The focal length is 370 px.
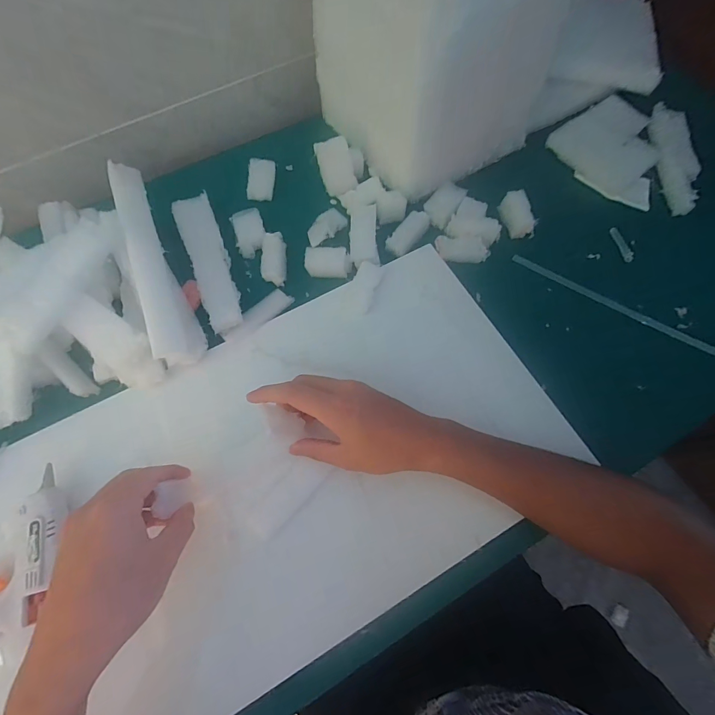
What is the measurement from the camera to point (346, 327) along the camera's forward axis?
1.339ft

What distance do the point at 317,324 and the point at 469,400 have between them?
184 millimetres

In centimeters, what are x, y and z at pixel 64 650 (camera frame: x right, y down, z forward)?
(-16.3, 16.3, 20.6)

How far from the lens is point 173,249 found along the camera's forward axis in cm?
42.2

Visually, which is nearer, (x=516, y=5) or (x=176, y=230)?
(x=516, y=5)

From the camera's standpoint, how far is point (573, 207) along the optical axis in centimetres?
49.4

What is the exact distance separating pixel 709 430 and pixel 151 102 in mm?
941

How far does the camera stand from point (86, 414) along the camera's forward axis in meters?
0.374

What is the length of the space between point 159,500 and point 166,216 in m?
0.327

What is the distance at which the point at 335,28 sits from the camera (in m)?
0.406

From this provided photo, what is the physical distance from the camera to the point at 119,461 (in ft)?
1.188

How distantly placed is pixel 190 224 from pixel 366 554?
1.344 feet

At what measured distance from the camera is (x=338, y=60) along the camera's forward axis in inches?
17.00

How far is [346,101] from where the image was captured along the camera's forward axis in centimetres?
46.2

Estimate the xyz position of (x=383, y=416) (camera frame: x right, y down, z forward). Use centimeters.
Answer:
(2.2, 4.9, 30.4)

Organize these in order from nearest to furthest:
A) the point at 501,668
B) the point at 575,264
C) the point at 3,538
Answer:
1. the point at 3,538
2. the point at 501,668
3. the point at 575,264

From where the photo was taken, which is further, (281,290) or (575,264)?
(575,264)

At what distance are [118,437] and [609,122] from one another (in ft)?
2.343

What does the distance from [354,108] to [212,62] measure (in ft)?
0.643

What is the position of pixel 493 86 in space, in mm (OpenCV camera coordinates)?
(148, -295, 402)

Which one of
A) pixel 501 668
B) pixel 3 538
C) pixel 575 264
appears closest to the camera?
pixel 3 538

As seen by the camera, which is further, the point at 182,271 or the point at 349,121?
the point at 349,121

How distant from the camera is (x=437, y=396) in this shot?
0.397m
